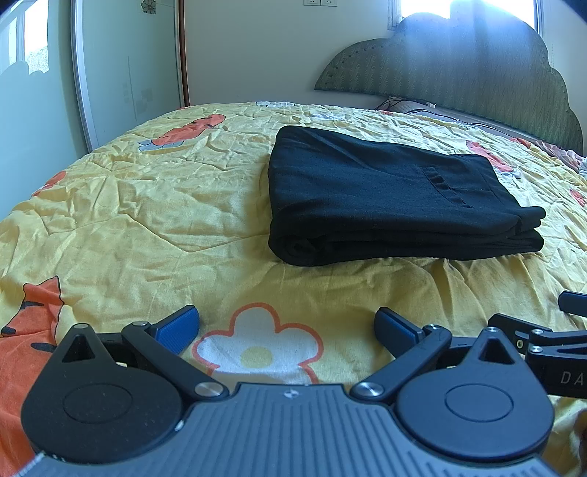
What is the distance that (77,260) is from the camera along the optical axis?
17.2 centimetres

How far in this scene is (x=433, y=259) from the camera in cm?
18.5

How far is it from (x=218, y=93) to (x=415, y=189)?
1462 mm

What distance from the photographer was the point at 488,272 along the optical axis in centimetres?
17.6

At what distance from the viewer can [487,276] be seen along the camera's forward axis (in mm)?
173

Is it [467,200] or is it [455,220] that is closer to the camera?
[455,220]

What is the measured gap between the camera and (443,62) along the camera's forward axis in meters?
1.035

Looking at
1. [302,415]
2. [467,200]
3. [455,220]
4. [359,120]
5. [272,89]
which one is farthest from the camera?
[272,89]

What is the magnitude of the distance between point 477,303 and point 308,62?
4.698 feet

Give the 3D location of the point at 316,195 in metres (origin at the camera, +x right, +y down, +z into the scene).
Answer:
(0.020, -0.039, 0.201)

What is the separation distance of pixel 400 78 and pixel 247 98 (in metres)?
0.837

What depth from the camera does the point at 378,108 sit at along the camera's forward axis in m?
1.218

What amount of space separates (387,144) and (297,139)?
0.106 metres

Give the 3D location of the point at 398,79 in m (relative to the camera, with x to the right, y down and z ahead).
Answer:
(0.568, -0.875, 1.150)

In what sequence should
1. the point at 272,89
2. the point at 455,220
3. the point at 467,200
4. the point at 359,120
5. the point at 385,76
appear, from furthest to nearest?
the point at 272,89 → the point at 385,76 → the point at 359,120 → the point at 467,200 → the point at 455,220

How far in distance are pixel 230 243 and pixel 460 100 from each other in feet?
5.254

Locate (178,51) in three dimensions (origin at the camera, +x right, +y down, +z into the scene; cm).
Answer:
(-61.0, -107.4, 112.4)

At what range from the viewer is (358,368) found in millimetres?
121

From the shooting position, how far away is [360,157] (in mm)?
275

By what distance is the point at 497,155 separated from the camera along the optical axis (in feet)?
1.493

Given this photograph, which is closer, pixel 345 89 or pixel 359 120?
pixel 359 120

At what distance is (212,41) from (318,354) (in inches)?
62.95

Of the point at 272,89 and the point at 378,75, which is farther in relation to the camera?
the point at 272,89
